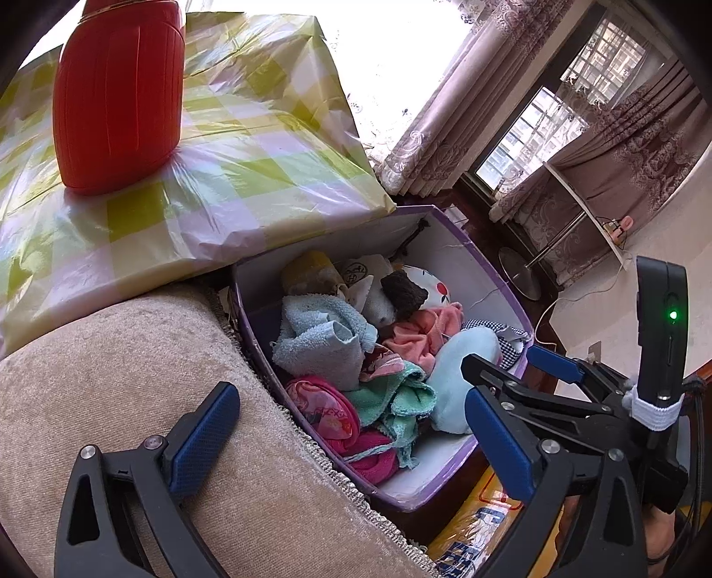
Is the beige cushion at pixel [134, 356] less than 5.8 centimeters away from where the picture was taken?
Nope.
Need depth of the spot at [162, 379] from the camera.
About 9.5 centimeters.
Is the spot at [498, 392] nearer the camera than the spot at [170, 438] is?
Nope.
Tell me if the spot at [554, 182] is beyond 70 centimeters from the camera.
Yep.
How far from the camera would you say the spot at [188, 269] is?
About 16.1 centimeters.
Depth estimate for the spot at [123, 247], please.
About 14.0 centimeters.
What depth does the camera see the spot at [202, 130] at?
About 23.6 centimeters.
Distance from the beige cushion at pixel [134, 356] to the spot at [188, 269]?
About 8.3 centimeters.
